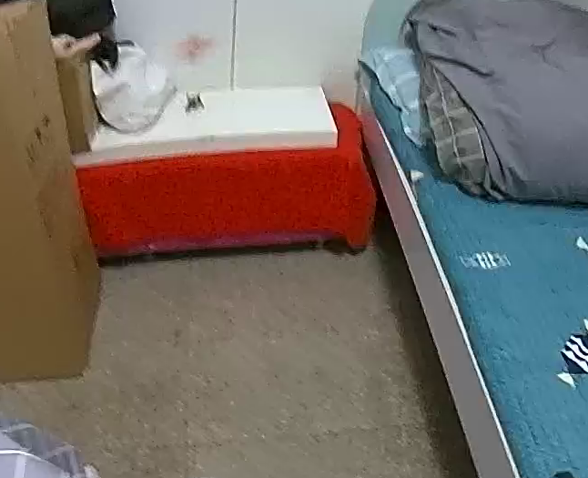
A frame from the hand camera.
[request] Please tell me the depth of the folded grey duvet at <575, 107> as seen from the camera. [cm] Digits only.
[reply] 105
[request] With the surface at <45, 324> as zero, what's the depth of the surface at <219, 294> (cm)? Digits only.
[reply] 33
[request] Depth reading at the surface at <232, 403> (cm)? Digits only.
[reply] 125
[request] Where along the depth axis is the surface at <278, 192>, counting from the camera (cm)? Digits only.
[reply] 147
